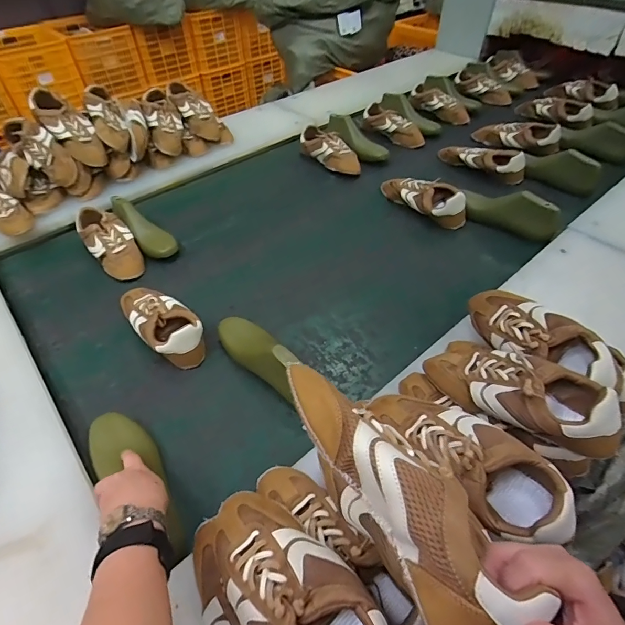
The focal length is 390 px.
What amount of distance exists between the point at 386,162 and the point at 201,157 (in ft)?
1.839

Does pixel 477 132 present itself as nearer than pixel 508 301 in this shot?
No

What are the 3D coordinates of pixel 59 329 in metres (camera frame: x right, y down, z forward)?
(-0.491, 0.033, 0.748)

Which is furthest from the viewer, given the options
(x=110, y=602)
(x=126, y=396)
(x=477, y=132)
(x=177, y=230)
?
(x=477, y=132)

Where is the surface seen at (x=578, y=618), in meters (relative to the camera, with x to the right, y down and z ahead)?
(0.161, 0.185, 0.233)

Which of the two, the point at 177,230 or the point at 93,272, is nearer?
the point at 93,272

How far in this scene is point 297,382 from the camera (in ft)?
1.022

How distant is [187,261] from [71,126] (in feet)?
1.574

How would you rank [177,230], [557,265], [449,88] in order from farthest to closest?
[449,88] → [177,230] → [557,265]

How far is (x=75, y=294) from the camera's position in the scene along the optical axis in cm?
81.4

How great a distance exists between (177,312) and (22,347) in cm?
27.2

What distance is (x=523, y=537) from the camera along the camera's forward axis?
358mm

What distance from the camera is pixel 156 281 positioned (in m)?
0.837

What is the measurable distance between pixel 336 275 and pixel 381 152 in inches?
21.83

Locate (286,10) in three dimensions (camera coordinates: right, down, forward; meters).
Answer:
(-0.116, -1.346, 1.716)

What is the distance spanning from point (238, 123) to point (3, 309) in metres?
0.858

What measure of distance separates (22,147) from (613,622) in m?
1.285

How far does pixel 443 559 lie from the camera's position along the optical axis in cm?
22.8

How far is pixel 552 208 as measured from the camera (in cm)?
85.8

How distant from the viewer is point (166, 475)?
0.556m

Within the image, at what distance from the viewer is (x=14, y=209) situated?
3.025 ft

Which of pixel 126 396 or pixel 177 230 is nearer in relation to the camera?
pixel 126 396

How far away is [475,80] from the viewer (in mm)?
1543
